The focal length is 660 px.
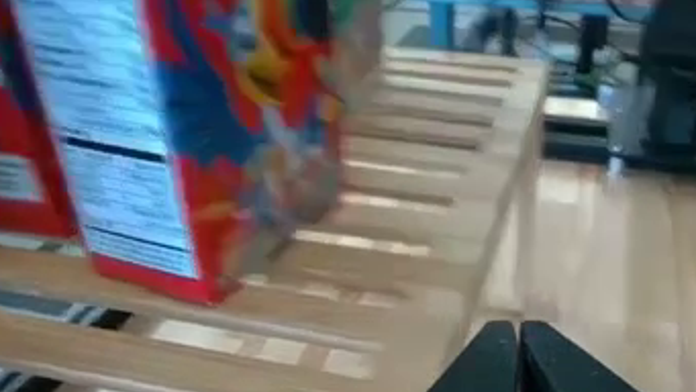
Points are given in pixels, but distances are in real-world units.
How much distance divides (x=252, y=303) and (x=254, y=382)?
1.24 inches

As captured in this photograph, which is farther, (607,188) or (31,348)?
(607,188)

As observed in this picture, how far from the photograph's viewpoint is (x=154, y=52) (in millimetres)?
155

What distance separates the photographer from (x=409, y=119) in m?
0.299

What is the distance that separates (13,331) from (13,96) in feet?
0.206

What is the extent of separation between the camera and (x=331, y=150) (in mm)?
224

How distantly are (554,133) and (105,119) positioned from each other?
57.2 centimetres

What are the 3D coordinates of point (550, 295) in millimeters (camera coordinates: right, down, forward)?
(144, 71, 454)

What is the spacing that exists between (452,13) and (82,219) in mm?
1668

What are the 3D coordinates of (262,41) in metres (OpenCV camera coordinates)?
(-0.022, -0.040, 0.183)

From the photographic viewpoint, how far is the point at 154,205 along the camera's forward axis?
176 millimetres

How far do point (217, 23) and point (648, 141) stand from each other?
55.4 centimetres

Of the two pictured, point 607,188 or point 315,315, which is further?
point 607,188

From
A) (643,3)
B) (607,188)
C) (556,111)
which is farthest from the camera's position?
(643,3)

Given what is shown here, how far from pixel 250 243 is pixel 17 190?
7.2 cm

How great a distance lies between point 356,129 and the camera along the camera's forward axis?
11.44 inches

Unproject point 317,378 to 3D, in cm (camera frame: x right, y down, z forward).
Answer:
(-0.7, 4.3, 15.7)

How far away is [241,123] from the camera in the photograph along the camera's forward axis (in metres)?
0.182

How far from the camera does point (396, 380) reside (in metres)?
0.154

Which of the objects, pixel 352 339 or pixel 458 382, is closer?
pixel 458 382

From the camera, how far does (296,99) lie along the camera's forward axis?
201 millimetres

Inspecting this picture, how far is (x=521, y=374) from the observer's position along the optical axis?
0.084 m

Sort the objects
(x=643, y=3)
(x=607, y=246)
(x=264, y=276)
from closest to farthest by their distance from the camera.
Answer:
1. (x=264, y=276)
2. (x=607, y=246)
3. (x=643, y=3)
